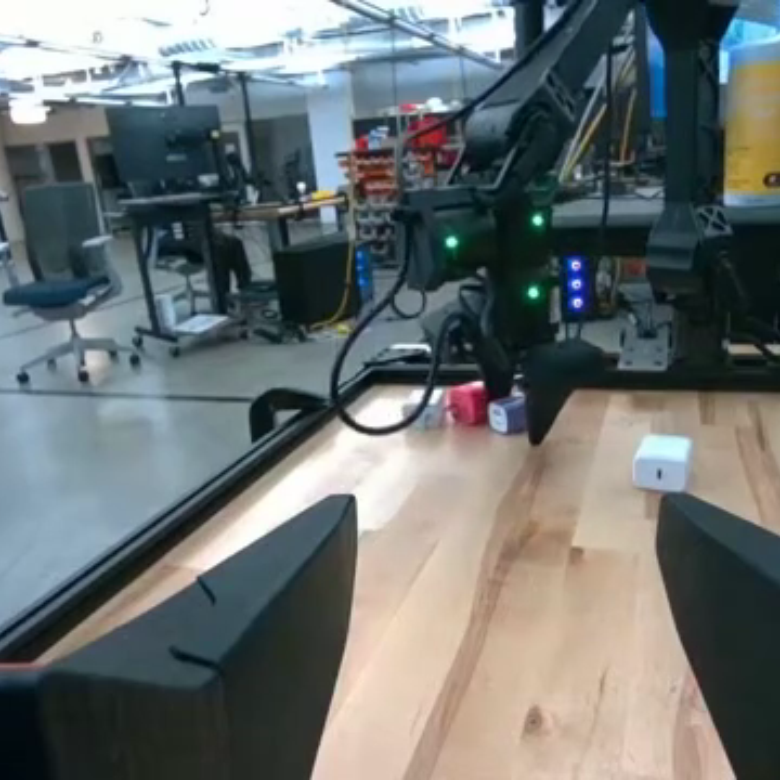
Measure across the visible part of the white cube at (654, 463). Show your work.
Actual size ≈ 4.0 cm
Edge pixels: (633, 463), (690, 463)
Size in pixels = 690 - 633 = 57 px
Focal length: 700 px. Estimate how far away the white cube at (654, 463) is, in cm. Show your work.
Depth = focal length × actual size / size in pixels = 700 × 4.0 / 57 = 49.1 cm
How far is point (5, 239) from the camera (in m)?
5.237
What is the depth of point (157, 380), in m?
3.963
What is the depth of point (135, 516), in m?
2.432
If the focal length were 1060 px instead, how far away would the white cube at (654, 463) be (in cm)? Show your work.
Depth = focal length × actual size / size in pixels = 1060 × 4.0 / 57 = 74.4 cm
